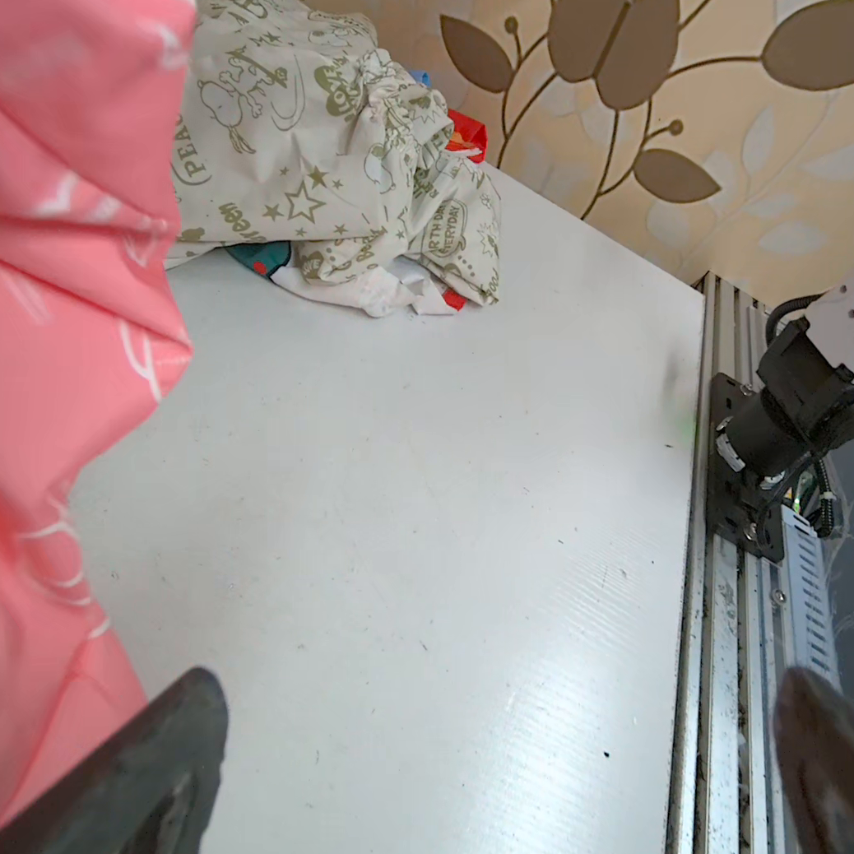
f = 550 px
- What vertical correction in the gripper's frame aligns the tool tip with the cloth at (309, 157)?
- up 4.8 cm
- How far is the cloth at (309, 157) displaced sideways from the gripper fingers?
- left 12.4 cm
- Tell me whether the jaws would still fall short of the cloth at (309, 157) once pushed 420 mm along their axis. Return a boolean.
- false
